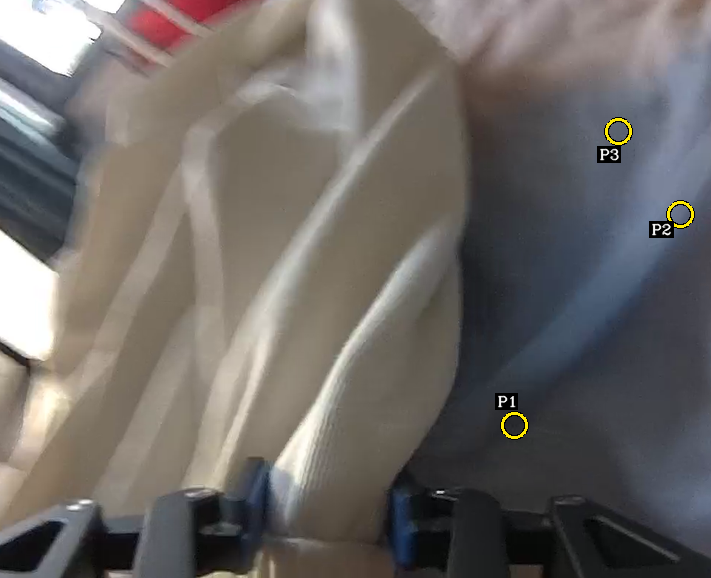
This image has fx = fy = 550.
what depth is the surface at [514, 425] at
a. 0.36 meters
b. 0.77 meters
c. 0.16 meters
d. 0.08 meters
c
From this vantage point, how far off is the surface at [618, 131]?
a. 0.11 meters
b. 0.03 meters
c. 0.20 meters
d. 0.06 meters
c
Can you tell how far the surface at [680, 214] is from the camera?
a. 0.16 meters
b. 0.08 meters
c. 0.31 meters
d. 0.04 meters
a
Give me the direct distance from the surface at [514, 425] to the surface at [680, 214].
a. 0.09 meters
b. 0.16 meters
a
